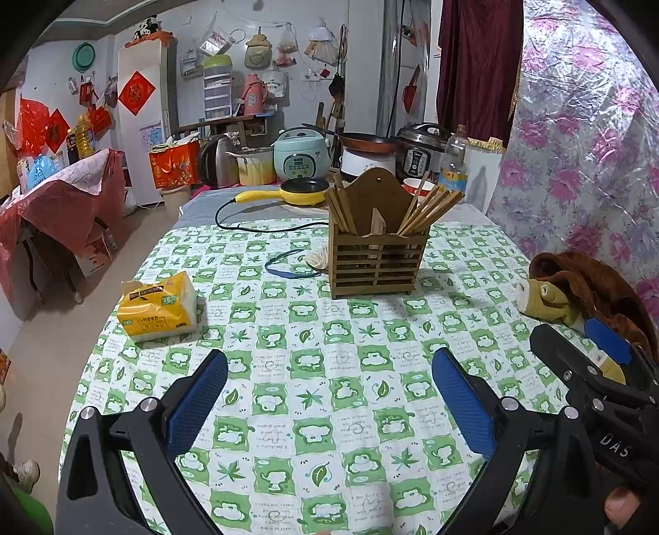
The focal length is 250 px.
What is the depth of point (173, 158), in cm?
144.9
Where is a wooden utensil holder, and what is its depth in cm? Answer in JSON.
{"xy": [377, 259], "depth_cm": 37.7}
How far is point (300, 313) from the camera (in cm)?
38.7
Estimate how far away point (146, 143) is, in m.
1.600
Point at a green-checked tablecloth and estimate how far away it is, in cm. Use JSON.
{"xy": [330, 412], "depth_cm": 26.7}
